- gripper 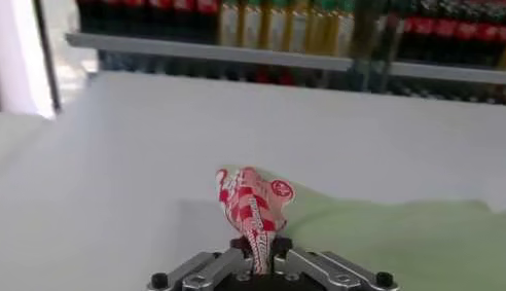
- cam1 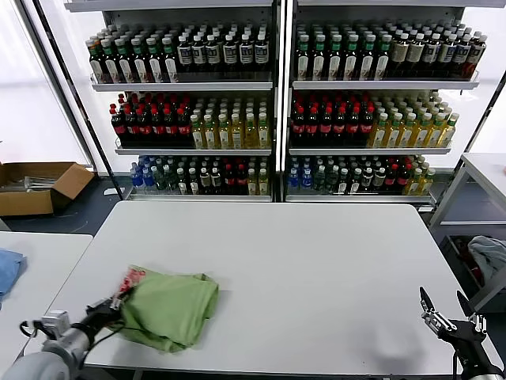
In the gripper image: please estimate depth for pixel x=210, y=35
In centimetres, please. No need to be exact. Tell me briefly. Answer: The depth is 108 cm.
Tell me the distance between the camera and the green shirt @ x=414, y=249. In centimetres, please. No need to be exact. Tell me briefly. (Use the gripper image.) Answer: Roughly 28 cm from the viewpoint.
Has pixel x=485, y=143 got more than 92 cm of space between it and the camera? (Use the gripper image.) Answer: Nope.
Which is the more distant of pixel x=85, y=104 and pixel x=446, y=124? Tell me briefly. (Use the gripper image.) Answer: Looks like pixel x=446, y=124.
